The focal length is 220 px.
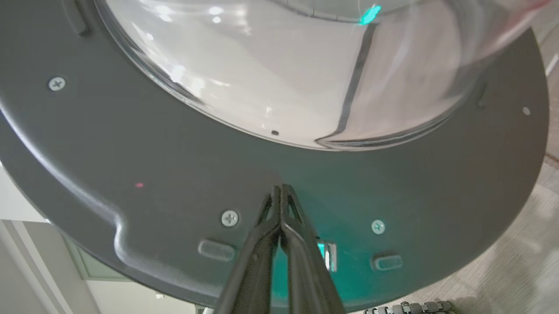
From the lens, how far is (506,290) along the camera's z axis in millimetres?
387

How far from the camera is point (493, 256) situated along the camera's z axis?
420 millimetres
